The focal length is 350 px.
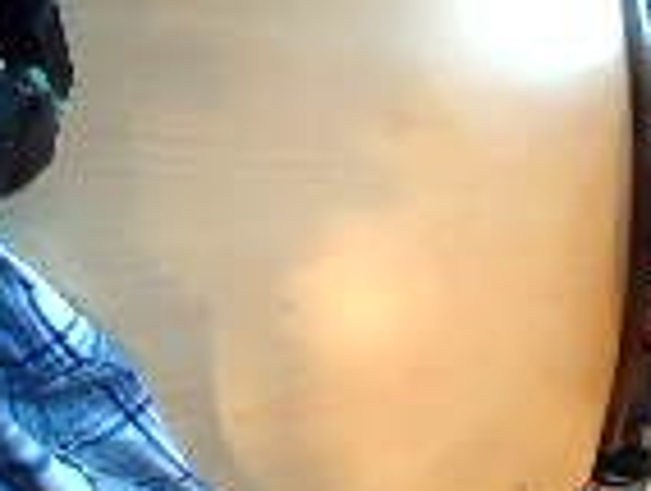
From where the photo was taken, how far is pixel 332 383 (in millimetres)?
214

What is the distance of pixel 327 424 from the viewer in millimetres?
217

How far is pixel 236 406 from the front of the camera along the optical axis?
0.634 feet

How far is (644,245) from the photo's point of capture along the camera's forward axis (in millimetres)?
324
